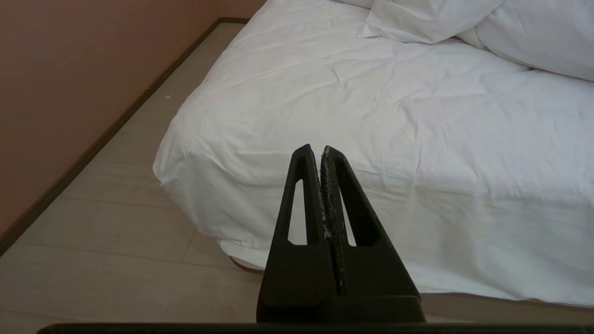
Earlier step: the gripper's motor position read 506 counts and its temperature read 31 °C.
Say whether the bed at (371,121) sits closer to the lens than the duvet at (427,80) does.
Yes.
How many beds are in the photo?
There is one bed.
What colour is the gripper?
The gripper is black.
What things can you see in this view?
A bed with bedding, pillows, the floor, a wall with a skirting board, and the gripper.
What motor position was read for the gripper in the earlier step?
506 counts
